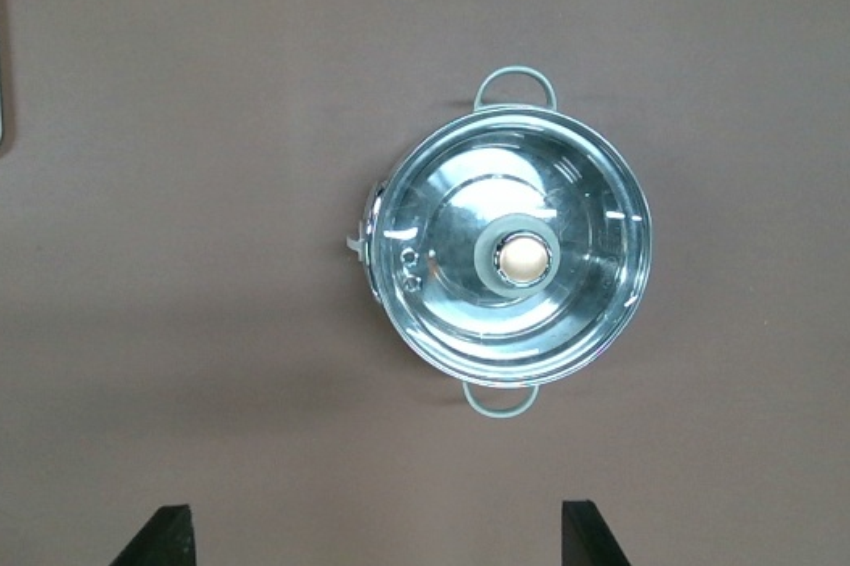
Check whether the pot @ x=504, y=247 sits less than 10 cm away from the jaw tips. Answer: No
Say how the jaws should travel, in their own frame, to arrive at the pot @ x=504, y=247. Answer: 7.9 cm right, 5.2 cm up, 32.6 cm forward
